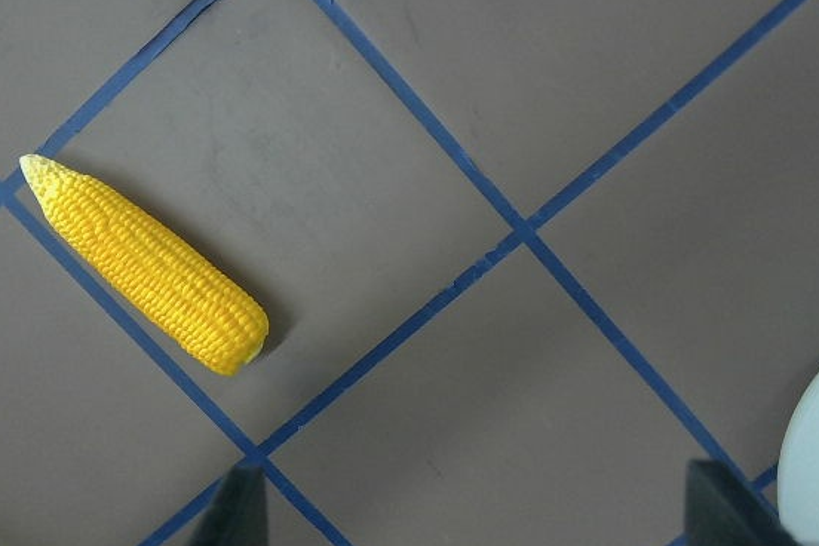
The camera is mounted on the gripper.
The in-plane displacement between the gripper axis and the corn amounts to 17 cm left and 1 cm up.
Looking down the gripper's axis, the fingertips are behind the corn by 25 cm.
